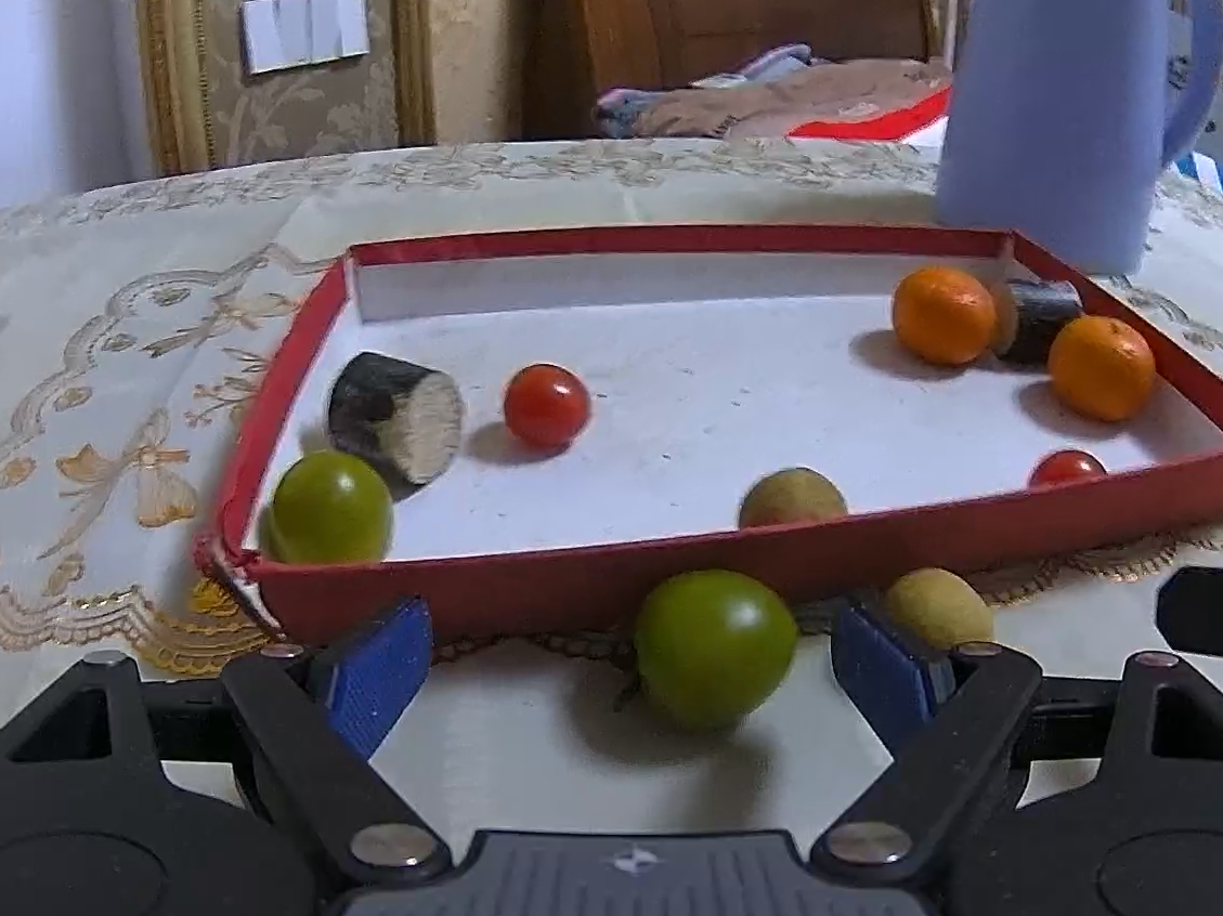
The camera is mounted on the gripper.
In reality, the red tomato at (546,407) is 2.6 centimeters wide.
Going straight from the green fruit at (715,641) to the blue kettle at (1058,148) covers 39.0 centimeters.
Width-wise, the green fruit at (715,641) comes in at 3.3 centimeters.
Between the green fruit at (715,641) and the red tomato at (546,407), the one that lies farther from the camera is the red tomato.
